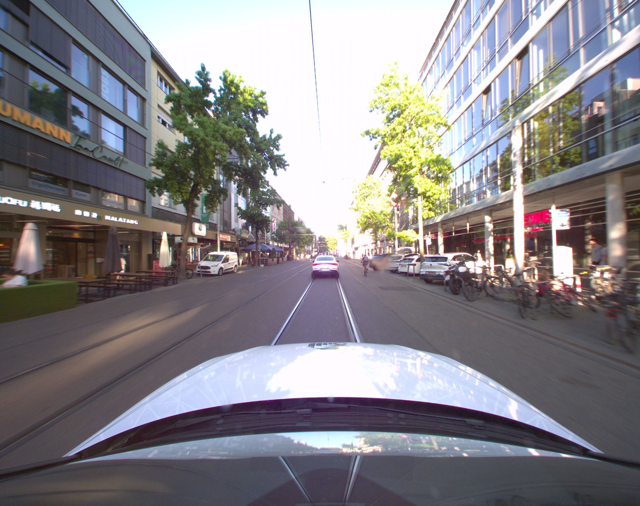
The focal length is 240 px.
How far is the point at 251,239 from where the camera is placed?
3653cm

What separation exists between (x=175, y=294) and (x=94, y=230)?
9741 millimetres

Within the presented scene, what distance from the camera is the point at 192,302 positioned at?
7963mm

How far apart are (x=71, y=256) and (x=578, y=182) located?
84.6 ft

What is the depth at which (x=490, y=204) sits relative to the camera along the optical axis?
44.6ft

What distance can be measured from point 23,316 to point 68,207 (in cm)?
584

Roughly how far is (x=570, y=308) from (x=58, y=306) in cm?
1394

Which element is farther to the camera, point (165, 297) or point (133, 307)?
point (165, 297)

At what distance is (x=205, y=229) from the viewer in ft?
69.1

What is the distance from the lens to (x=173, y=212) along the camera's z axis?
68.1 feet

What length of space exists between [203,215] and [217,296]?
18872 mm

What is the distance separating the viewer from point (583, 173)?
864 cm

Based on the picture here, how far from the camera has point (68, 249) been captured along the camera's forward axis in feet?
42.8

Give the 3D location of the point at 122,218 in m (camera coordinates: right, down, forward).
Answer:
(-10.69, -1.76, 12.69)

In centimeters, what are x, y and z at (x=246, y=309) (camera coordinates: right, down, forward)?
(-221, 163, 678)

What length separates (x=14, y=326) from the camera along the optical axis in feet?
18.9

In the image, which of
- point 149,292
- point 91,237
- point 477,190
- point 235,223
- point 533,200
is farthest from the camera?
point 235,223

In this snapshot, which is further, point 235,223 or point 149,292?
point 235,223

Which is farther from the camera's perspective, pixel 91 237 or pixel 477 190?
pixel 477 190

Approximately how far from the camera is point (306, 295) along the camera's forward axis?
8998mm

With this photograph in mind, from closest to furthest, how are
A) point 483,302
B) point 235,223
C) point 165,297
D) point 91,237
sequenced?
point 483,302
point 165,297
point 91,237
point 235,223

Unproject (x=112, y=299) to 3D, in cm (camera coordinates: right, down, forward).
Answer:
(-809, 180, 912)

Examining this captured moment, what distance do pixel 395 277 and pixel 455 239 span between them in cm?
1335
